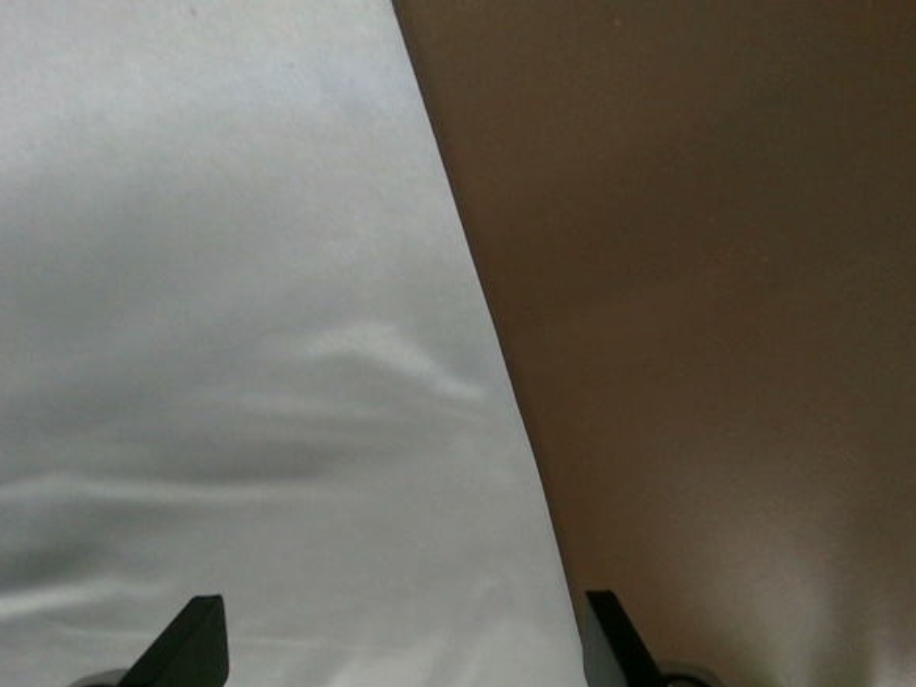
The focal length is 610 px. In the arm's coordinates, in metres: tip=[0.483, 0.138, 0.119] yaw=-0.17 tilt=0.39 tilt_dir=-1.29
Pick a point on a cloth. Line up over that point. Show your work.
Cloth: at (176, 314)
Spot straight below the gripper: (368, 388)
Gap right in the image ≈ -0.074 m
Gap up in the image ≈ 0.042 m
Image right, in the arm's axes = (cos(yaw), sin(yaw)) = (cos(-0.17), sin(-0.17)) = (0.986, -0.169)
Image up, in the arm's axes = (-sin(yaw), cos(yaw)) = (0.169, 0.986)
Move = gap right × image right + gap up × image up = -0.074 × (0.986, -0.169) + 0.042 × (0.169, 0.986) = (-0.066, 0.054) m
Target = tip + move = (0.483, 0.138) + (-0.066, 0.054) = (0.417, 0.192) m
Length of the move = √((-0.066)² + 0.054²) = 0.085 m
Lined up before moving (within 0.02 m)? 0.085 ≥ 0.02, so no
